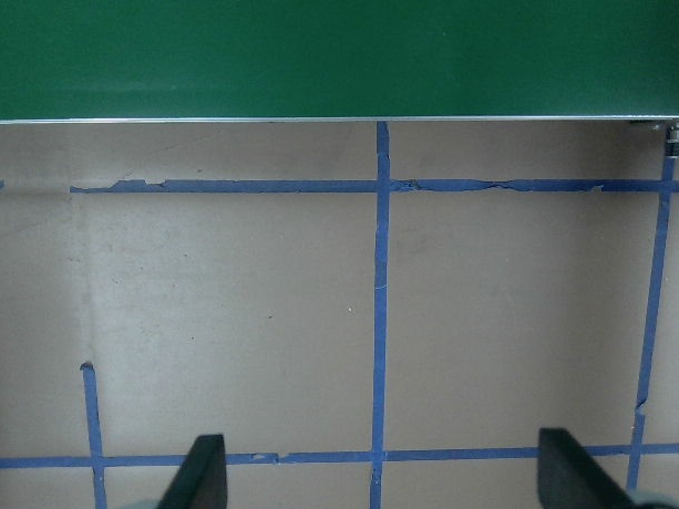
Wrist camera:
the surface at 355,179 z-depth (centimeters) = 41.7
lens-to-surface at 302,189 distance (centimeters) = 41.7
estimated depth of the surface at 81,235 (centimeters) = 41.7
